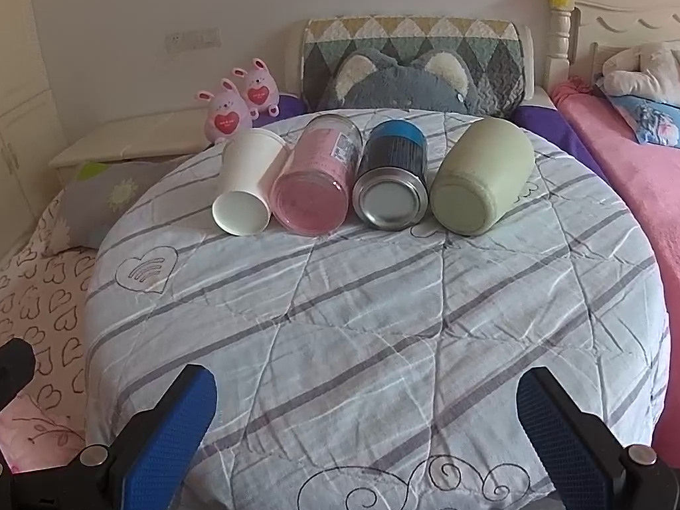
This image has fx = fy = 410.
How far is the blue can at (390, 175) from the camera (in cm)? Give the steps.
Actual span ≈ 5.6 cm
Edges: (356, 175), (424, 175)
Span in pixels = 424 - 356 = 68 px
Depth = focal length * actual span / span in pixels = 410 * 5.6 / 68 = 33.8 cm
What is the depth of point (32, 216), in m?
1.535
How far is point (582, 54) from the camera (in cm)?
109.0
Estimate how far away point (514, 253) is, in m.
0.320
